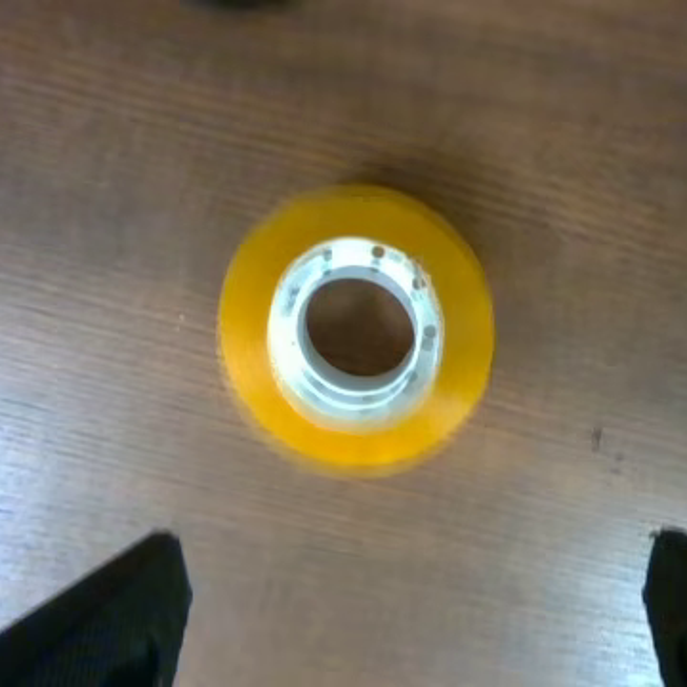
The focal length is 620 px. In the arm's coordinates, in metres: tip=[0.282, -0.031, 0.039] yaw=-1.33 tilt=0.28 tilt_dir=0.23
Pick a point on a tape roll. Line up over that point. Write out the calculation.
Tape roll: at (353, 422)
Going straight down, the gripper lands at: (420, 447)
Gap right in the image ~ -0.013 m
Gap up in the image ~ 0.013 m
Image right, in the arm's axes = (cos(yaw), sin(yaw)) = (cos(-1.33), sin(-1.33)) = (0.238, -0.971)
Image up, in the arm's axes = (-sin(yaw), cos(yaw)) = (0.971, 0.238)
Move = gap right * image right + gap up * image up = -0.013 * (0.238, -0.971) + 0.013 * (0.971, 0.238) = (0.010, 0.016) m
New position = tip + move = (0.282, -0.031) + (0.010, 0.016) = (0.292, -0.015) m
Distance to move = sqrt(0.010**2 + 0.016**2) = 0.019 m
Already lined up (within 0.02 m)? 0.019 < 0.02, so yes
